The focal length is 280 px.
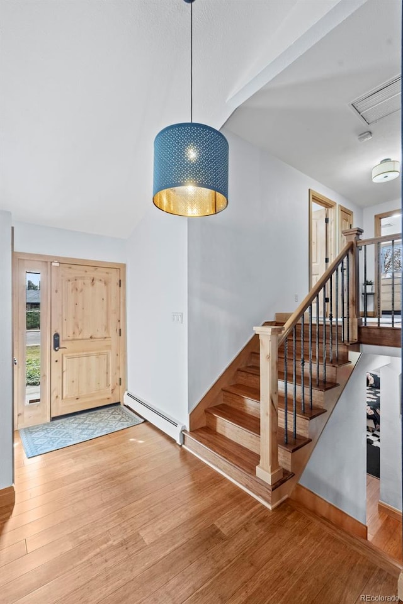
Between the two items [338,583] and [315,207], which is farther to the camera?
[315,207]

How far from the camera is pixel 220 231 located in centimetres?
298

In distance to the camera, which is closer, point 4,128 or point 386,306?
point 4,128

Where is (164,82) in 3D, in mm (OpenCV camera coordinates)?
(-289, -1696, 2131)

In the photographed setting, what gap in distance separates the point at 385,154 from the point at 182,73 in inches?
125

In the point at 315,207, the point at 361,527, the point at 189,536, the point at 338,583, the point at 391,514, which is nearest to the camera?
the point at 338,583

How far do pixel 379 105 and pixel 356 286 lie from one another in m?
1.86

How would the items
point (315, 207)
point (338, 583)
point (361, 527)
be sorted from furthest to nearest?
point (315, 207) → point (361, 527) → point (338, 583)

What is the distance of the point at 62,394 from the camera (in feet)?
11.5

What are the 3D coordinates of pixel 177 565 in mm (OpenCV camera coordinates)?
(-127, 1421, 1491)

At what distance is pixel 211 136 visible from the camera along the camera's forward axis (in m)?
1.47

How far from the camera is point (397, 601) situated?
4.27ft

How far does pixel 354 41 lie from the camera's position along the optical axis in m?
2.05

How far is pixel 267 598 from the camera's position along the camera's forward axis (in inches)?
52.2

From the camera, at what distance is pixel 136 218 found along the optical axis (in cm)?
364

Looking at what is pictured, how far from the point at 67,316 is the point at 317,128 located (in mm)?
3797

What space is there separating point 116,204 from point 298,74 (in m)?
2.21

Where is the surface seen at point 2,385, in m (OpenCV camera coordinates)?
(-1.40, 0.59, 1.95)

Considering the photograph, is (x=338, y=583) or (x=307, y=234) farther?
(x=307, y=234)

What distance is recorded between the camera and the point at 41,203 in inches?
117

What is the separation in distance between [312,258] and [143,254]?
9.63 feet

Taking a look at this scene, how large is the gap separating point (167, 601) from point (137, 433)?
5.93 ft

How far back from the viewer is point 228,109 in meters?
2.54
